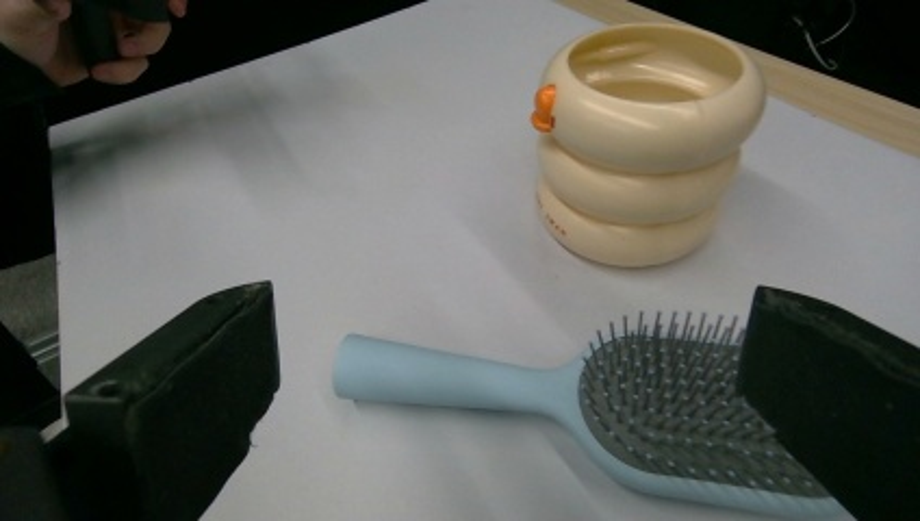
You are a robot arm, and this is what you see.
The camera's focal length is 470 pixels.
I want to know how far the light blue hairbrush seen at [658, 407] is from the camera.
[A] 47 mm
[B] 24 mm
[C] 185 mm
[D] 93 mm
C
